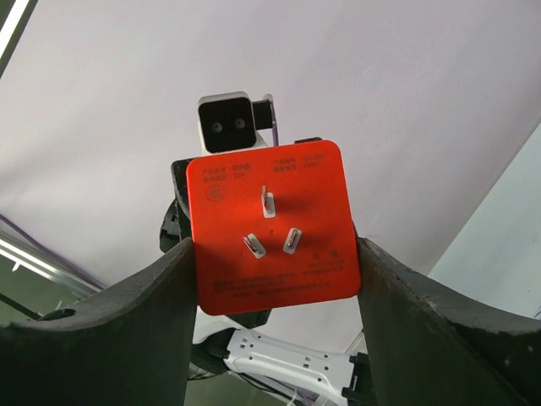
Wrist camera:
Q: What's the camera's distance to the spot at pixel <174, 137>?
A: It's roughly 0.744 m from the lens.
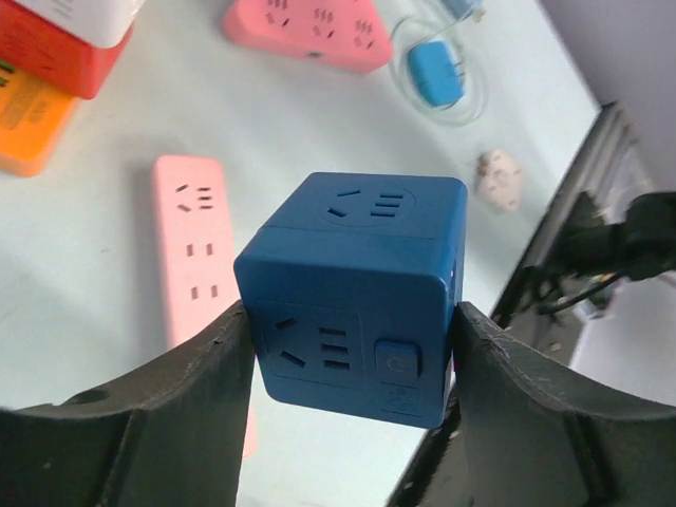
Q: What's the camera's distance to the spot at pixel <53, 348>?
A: It's roughly 0.280 m from the lens.
